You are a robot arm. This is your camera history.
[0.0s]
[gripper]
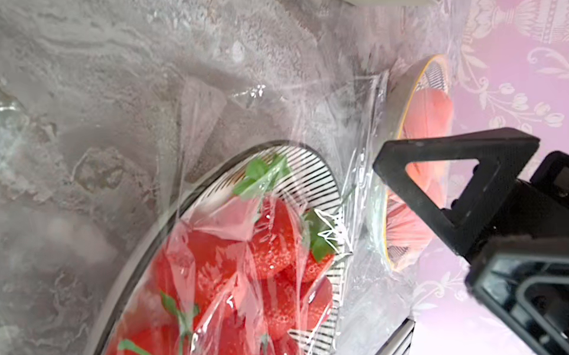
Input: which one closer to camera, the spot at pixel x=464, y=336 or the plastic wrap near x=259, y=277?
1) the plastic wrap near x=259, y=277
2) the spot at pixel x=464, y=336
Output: 1
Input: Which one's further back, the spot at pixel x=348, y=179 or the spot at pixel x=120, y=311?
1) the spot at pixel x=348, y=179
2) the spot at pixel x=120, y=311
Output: 1
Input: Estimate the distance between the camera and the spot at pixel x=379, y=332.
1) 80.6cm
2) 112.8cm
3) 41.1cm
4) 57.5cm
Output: 4
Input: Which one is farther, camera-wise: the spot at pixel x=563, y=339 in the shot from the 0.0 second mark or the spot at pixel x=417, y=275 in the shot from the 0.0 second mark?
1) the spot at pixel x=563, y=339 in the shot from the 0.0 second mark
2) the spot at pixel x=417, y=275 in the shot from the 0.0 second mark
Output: 2
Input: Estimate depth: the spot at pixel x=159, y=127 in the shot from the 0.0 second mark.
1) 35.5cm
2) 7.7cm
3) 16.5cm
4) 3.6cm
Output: 3
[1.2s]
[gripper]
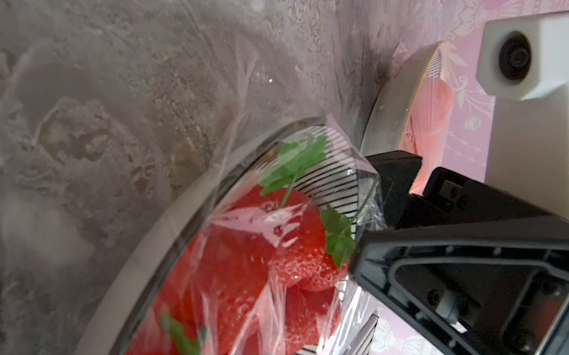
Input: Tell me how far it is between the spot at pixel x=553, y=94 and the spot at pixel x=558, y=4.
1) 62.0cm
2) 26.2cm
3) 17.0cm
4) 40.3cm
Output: 1
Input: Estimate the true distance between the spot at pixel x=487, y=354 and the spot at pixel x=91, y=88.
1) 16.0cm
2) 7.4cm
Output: 1
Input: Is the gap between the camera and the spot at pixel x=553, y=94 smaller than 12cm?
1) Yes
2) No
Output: 2
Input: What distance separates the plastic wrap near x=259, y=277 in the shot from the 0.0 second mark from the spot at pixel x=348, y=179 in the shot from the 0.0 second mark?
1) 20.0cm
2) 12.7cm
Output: 1
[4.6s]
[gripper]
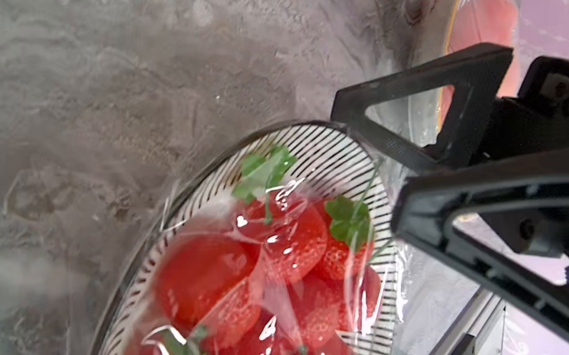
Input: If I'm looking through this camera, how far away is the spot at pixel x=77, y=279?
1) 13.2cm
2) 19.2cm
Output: 1
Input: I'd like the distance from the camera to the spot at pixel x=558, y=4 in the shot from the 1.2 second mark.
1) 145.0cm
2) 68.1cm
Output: 2
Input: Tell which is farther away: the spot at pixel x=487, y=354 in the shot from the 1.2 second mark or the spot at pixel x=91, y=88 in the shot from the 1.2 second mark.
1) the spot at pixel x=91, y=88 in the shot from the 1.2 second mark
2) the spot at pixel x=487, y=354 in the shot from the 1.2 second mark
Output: 2
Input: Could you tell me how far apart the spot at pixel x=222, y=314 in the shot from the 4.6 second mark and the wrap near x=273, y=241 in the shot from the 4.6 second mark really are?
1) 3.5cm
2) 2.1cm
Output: 1
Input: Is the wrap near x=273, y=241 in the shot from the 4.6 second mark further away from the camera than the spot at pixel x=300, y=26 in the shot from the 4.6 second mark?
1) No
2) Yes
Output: 1
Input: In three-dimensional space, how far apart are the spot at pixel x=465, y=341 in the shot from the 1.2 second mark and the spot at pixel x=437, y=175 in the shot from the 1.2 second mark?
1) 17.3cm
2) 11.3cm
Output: 2
